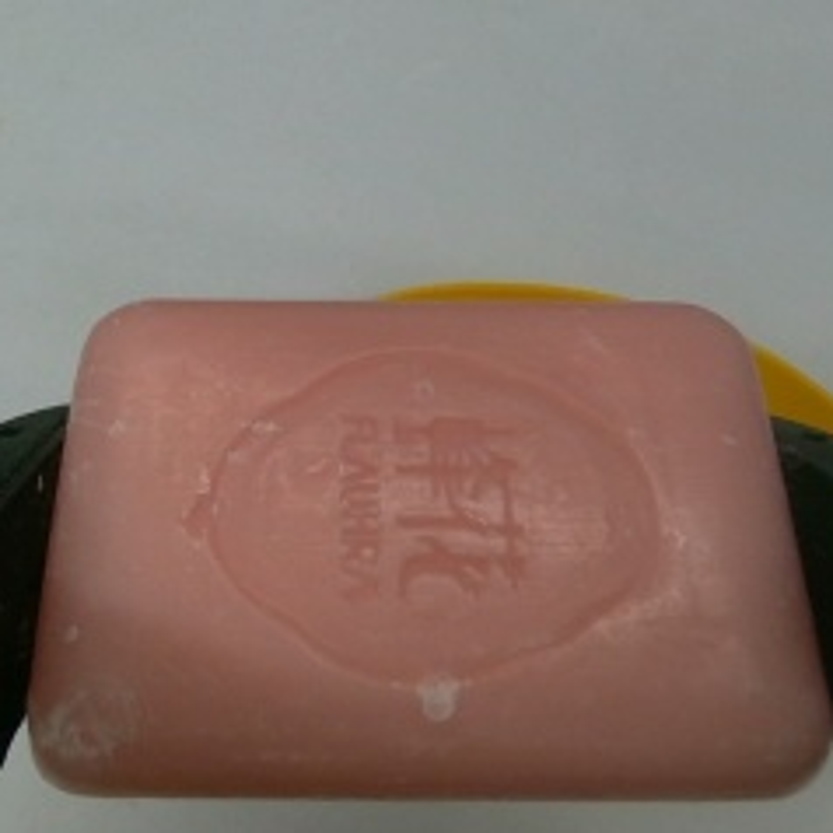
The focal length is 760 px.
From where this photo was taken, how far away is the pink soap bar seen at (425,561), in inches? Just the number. 2.9
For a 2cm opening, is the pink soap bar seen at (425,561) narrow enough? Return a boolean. False
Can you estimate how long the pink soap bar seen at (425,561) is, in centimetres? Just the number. 7.4
